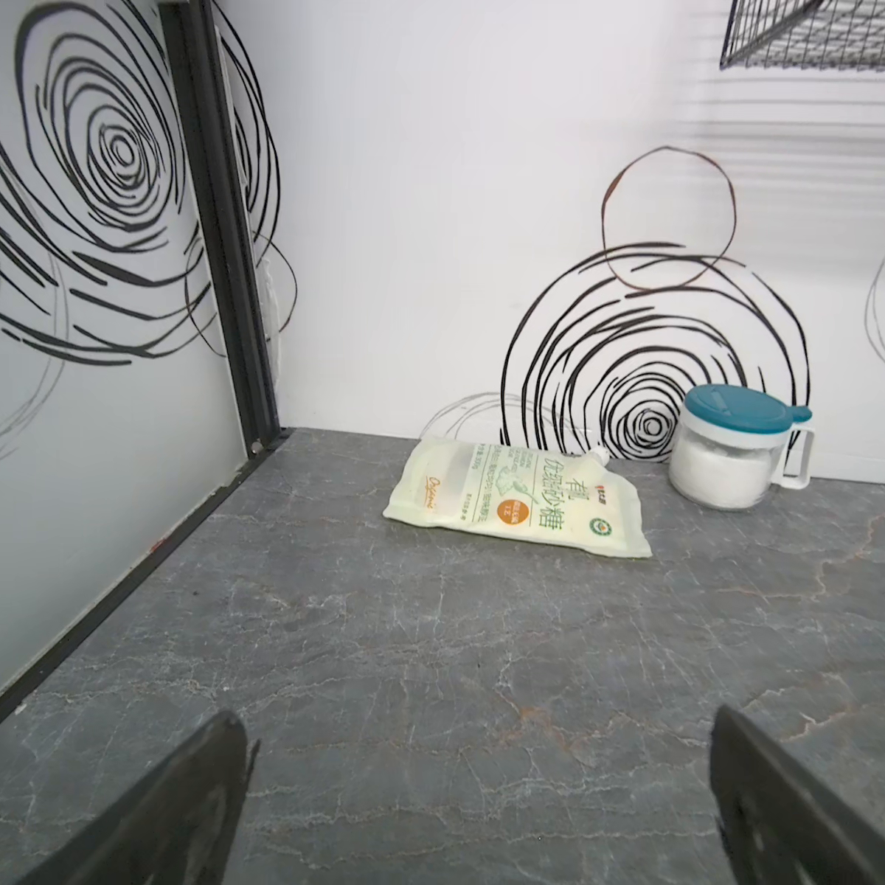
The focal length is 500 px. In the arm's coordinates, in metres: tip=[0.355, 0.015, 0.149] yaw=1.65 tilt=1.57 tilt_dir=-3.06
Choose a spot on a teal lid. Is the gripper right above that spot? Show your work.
Teal lid: at (743, 410)
Going straight down, the gripper lands: below the image
Gap right in the image ≈ 0.224 m
Gap up in the image ≈ 0.315 m
Image right, in the arm's axes = (cos(yaw), sin(yaw)) = (cos(1.65), sin(1.65)) = (-0.079, 0.997)
Image up, in the arm's axes = (-sin(yaw), cos(yaw)) = (-0.997, -0.079)
Move = gap right × image right + gap up × image up = 0.224 × (-0.079, 0.997) + 0.315 × (-0.997, -0.079) = (-0.332, 0.198) m
New position = tip + move = (0.355, 0.015) + (-0.332, 0.198) = (0.023, 0.213) m
Length of the move = √((-0.332)² + 0.198²) = 0.387 m
Lined up (within 0.02 m)? 0.387 ≥ 0.02, so no
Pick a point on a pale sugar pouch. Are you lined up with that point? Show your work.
Pale sugar pouch: at (516, 493)
Going straight down, the gripper lands: below the image
Gap right in the image ≈ 0.039 m
Gap up in the image ≈ 0.295 m
Image right, in the arm's axes = (cos(yaw), sin(yaw)) = (cos(1.65), sin(1.65)) = (-0.079, 0.997)
Image up, in the arm's axes = (-sin(yaw), cos(yaw)) = (-0.997, -0.079)
Move = gap right × image right + gap up × image up = 0.039 × (-0.079, 0.997) + 0.295 × (-0.997, -0.079) = (-0.297, 0.016) m
New position = tip + move = (0.355, 0.015) + (-0.297, 0.016) = (0.058, 0.031) m
Length of the move = √((-0.297)² + 0.016²) = 0.297 m
Lined up (within 0.02 m)? 0.297 ≥ 0.02, so no
